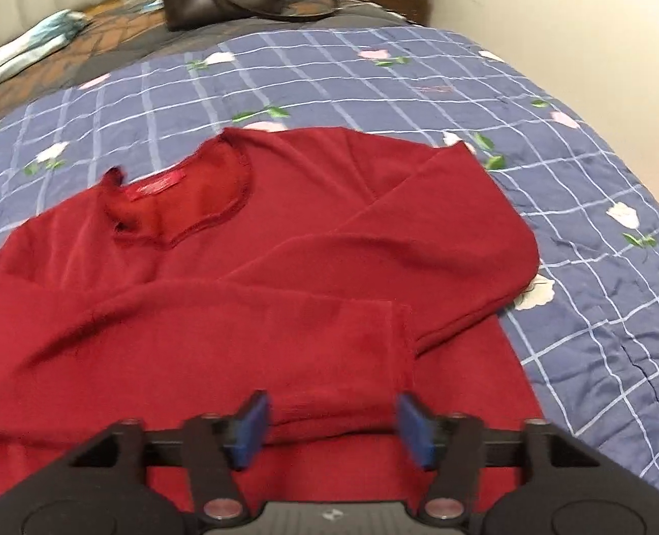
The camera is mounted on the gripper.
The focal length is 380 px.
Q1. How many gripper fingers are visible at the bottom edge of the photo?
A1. Two fingers

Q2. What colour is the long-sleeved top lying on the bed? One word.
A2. Red

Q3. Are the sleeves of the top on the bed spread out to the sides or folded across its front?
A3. The sleeves are folded across the front of the top.

Q4. Where along the depth axis is point x=497, y=24, counting from the camera, in mm? Answer in JSON.
A4. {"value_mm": 1236}

